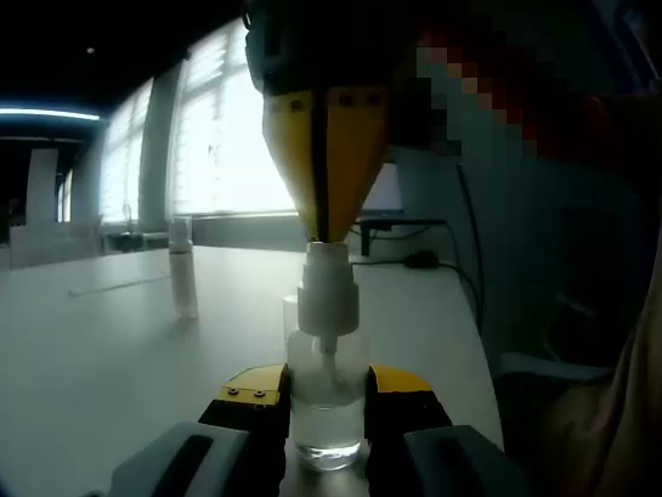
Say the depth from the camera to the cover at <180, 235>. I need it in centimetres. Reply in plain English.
The camera sees the cover at <180, 235> at a depth of 29.4 centimetres.
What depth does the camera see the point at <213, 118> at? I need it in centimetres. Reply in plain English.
The point at <213, 118> appears at a camera distance of 176.1 centimetres.
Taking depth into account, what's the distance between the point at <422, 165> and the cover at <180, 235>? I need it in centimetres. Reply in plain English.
The real-world distance between the point at <422, 165> and the cover at <180, 235> is approximately 112.3 centimetres.
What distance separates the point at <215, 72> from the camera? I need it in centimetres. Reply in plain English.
Measured from the camera, the point at <215, 72> is 173.8 centimetres away.
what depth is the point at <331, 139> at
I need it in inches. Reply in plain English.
Looking through the camera, the point at <331, 139> is about 3.3 inches away.
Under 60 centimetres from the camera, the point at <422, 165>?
No
